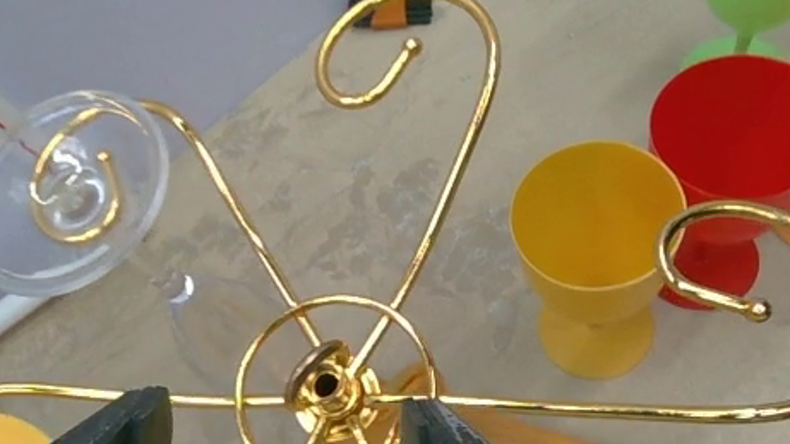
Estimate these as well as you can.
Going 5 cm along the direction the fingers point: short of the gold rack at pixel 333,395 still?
No

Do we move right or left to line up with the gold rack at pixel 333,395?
Right

